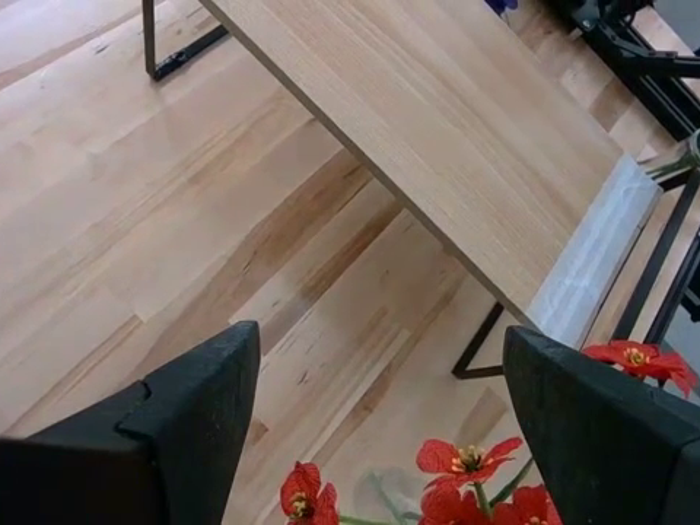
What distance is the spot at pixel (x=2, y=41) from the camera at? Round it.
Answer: About 0.39m
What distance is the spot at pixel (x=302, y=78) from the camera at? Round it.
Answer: About 0.31m
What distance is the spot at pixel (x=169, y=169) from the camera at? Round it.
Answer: About 0.41m
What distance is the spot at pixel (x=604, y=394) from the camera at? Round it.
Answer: About 0.07m
